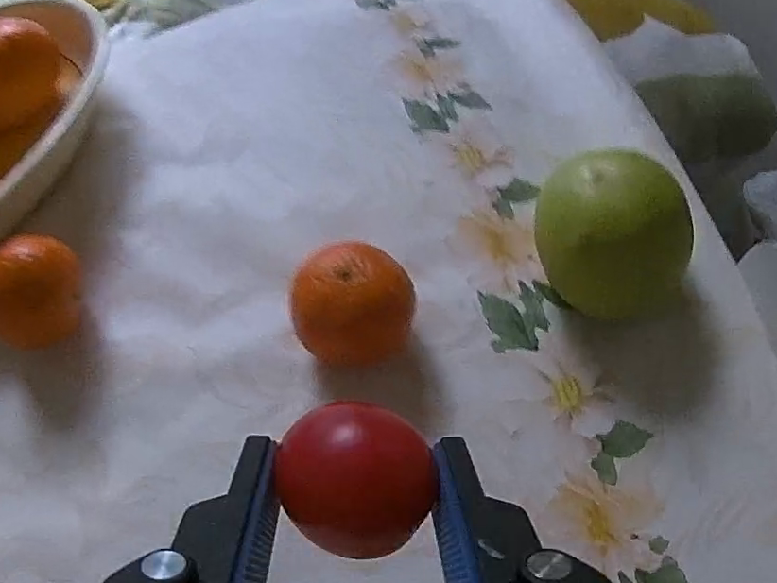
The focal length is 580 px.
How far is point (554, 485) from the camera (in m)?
0.15
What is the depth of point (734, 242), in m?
0.52
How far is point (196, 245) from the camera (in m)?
0.20
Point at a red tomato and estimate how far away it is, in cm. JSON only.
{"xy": [355, 480], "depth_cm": 10.0}
